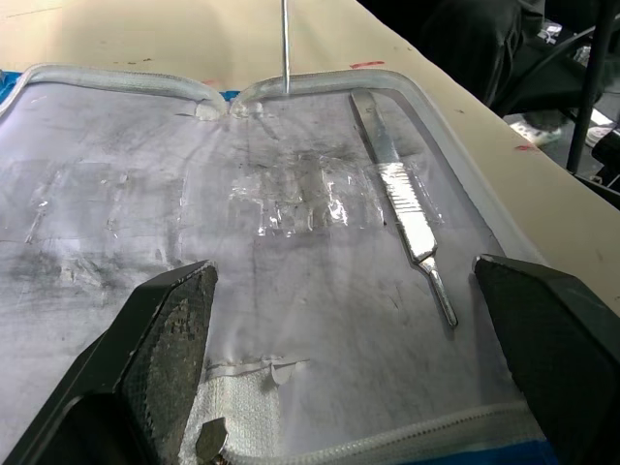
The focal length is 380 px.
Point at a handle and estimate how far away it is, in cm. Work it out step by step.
Location: (427, 265)
Endpoints: (425, 259), (458, 325)
Span in pixels = √((458 - 425)² + (325 - 259)²) = 74 px
True span ≈ 2.0 cm
Distance from the camera = focal length × true span / span in pixels = 380 × 2.0 / 74 = 10.3 cm
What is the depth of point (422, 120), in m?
0.154
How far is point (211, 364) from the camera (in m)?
0.085
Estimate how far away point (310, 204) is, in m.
0.118
